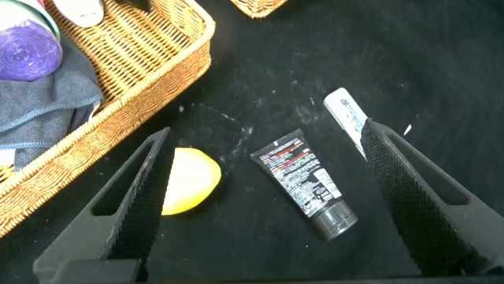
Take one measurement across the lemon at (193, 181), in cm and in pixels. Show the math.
Physical span ≈ 6.0 cm
Endpoints: (188, 210), (200, 150)
Apparent span = √((200 - 188)² + (210 - 150)²) = 61 px
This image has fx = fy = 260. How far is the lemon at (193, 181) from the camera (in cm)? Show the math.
Distance = focal length × physical span / apparent span = 260 × 6.0 / 61 = 25.6 cm
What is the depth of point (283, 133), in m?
0.333
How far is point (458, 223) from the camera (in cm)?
6.8
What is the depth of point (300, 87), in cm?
36.0
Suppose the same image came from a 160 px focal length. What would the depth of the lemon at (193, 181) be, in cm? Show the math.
Distance = focal length × physical span / apparent span = 160 × 6.0 / 61 = 15.7 cm
